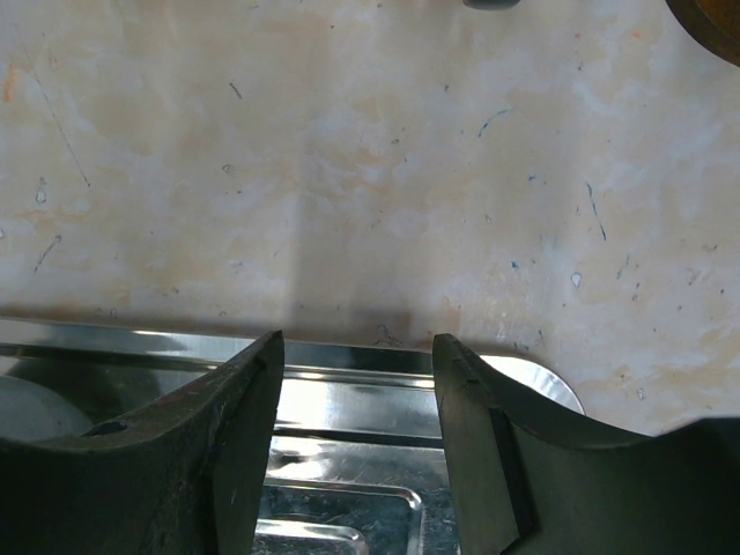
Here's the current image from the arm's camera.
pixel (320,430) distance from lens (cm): 19
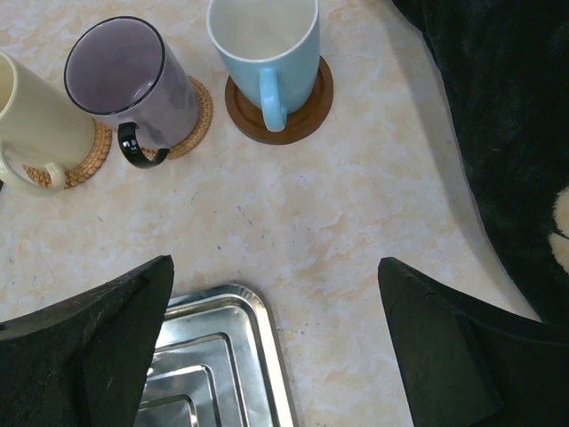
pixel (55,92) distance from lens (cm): 32
